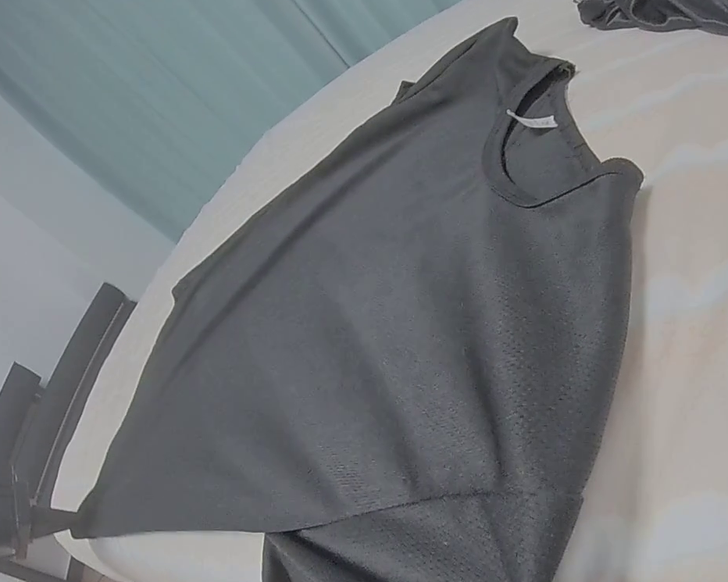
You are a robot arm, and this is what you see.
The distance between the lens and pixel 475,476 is 4 inches.
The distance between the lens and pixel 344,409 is 7 inches.
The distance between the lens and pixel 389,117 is 15 inches.
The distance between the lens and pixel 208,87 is 76 inches.
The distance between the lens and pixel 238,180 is 48 inches.
